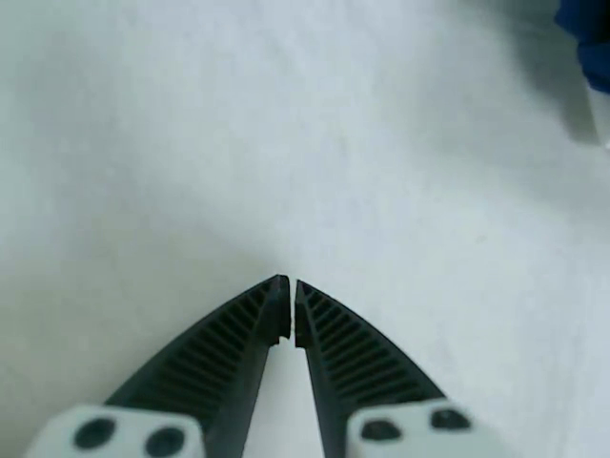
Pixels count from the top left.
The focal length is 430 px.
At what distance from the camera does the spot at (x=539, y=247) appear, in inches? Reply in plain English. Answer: In this image, the depth of the spot at (x=539, y=247) is roughly 5.6 inches.
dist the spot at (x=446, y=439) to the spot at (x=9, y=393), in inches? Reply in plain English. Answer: The vector from the spot at (x=446, y=439) to the spot at (x=9, y=393) has a length of 5.1 inches.
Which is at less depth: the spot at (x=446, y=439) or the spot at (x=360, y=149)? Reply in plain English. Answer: In this photo, of the spot at (x=446, y=439) and the spot at (x=360, y=149), the one closer to the camera is the spot at (x=446, y=439).
